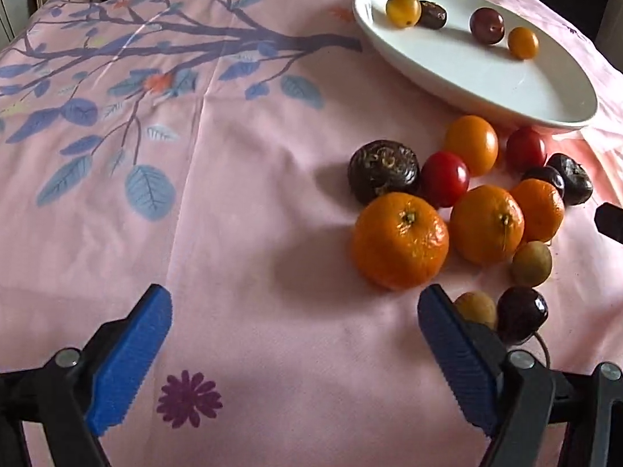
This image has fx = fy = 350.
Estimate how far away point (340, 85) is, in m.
0.250
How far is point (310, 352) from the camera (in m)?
0.136
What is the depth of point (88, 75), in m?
0.259
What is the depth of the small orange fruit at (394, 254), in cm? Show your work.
Real size ≈ 4.2 cm
Edges: (383, 287), (416, 197)
Size in pixels = √((416 - 383)² + (287 - 197)²) = 96 px
Depth = focal length · real size / size in pixels = 350 · 4.2 / 96 = 15.3 cm
